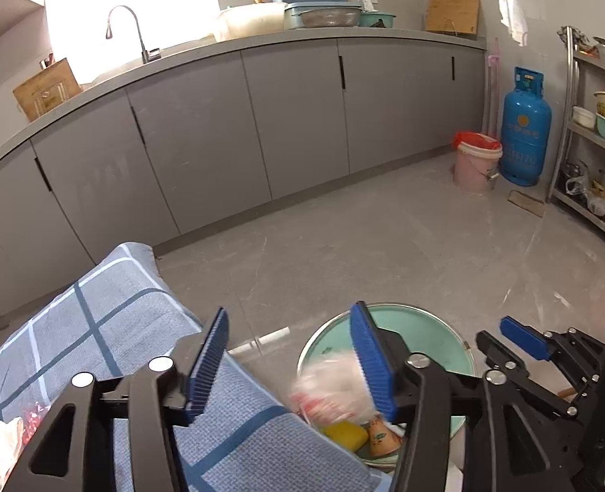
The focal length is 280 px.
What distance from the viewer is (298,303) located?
887 mm

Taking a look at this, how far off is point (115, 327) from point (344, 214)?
106.1 centimetres

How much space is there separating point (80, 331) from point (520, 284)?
1.190 meters

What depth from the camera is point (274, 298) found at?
91.1 centimetres

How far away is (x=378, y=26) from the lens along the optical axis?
107.0cm

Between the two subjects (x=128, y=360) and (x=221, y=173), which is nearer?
(x=128, y=360)

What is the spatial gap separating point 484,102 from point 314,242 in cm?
158.8

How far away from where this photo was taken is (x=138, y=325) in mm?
253

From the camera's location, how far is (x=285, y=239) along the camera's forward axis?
1.132 metres

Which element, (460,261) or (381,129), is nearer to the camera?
(460,261)

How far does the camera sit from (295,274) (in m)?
0.982

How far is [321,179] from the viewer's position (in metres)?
1.264

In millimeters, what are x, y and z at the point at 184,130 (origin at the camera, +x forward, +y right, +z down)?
(874, -419, -413)

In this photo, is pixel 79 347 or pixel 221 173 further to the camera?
pixel 221 173

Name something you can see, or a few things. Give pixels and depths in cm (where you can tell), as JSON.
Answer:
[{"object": "blue-checked grey cloth", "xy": [118, 327], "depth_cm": 24.9}, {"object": "blurred crumpled pale wrapper", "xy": [326, 386]}]

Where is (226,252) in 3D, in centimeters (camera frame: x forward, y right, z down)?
(111.5, -31.1, 2.7)

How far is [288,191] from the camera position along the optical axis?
48.22 inches

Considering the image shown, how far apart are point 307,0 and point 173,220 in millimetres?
1265
